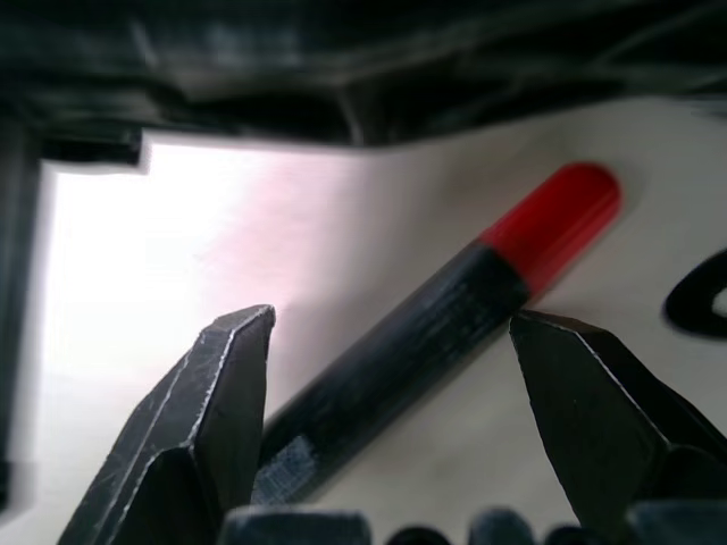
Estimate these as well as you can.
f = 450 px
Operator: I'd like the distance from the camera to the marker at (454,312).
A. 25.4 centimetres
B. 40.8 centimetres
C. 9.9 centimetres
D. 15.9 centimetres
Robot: C
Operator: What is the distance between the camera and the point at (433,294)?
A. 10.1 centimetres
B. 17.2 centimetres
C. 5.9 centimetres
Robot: A
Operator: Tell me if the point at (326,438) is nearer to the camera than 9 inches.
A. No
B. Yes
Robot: B
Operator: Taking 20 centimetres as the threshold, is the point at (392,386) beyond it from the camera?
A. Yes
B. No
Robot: B
